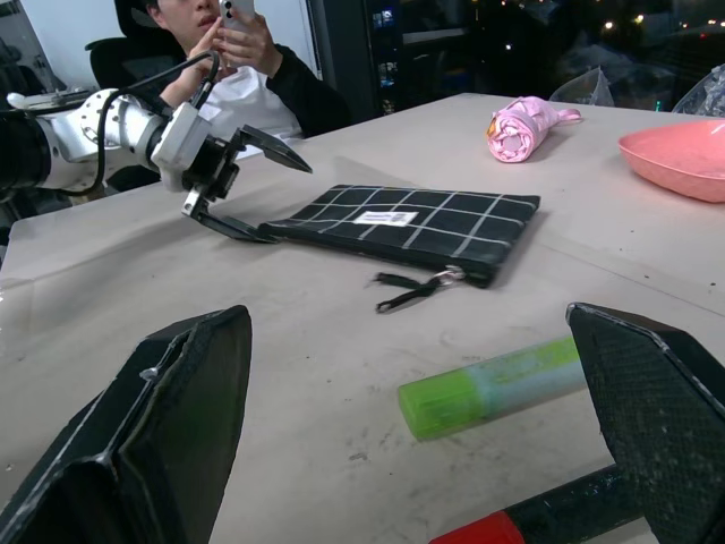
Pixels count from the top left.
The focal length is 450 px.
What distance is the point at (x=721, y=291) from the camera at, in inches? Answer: 10.2 in
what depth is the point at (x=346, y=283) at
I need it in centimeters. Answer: 33.2 cm
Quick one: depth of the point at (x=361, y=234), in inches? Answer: 14.2 in
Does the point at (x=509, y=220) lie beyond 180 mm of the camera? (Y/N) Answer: Y
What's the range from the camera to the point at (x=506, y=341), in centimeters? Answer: 25.3 cm
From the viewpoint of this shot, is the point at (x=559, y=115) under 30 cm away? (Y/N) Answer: N
